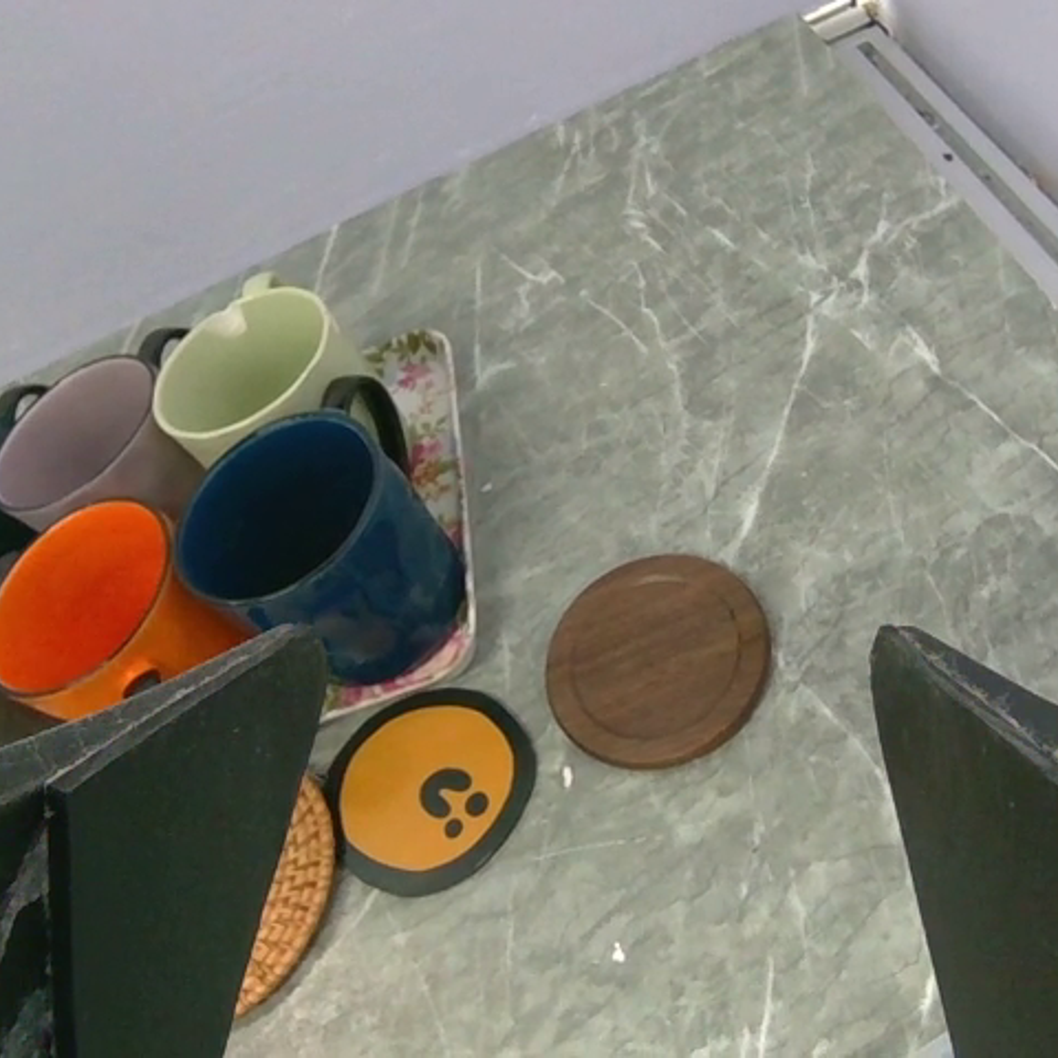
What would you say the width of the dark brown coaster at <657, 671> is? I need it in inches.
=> It measures about 3.5 in.
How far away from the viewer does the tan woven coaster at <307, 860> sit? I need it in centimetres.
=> It's roughly 36.8 cm from the lens.
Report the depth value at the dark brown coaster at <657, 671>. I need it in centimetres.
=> 36.9 cm, roughly.
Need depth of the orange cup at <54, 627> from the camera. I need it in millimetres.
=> The orange cup at <54, 627> sits about 393 mm away.
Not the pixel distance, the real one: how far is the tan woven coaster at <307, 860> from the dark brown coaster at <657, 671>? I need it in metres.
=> roughly 0.154 m
